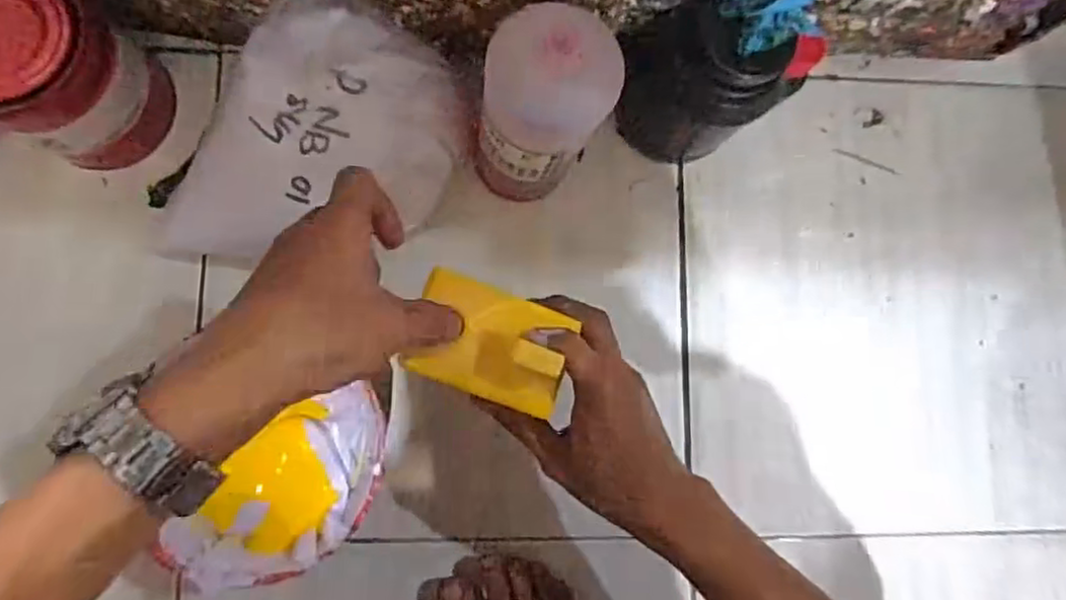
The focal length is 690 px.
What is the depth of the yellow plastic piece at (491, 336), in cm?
37.1
